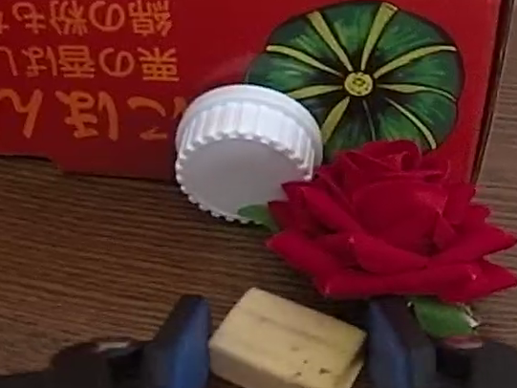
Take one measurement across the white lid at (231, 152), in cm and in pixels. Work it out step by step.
Actual size ≈ 4.1 cm
Edges: (181, 191), (298, 102)
Size in pixels = √((298 - 181)² + (191 - 102)²) = 147 px
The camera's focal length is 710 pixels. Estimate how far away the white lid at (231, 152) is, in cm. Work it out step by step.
Depth = focal length · actual size / size in pixels = 710 · 4.1 / 147 = 19.8 cm
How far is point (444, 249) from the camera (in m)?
0.145
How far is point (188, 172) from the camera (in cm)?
19.3
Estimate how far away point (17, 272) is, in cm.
19.1
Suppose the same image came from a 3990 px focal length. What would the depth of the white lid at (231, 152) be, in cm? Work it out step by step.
Depth = focal length · actual size / size in pixels = 3990 · 4.1 / 147 = 111.3 cm
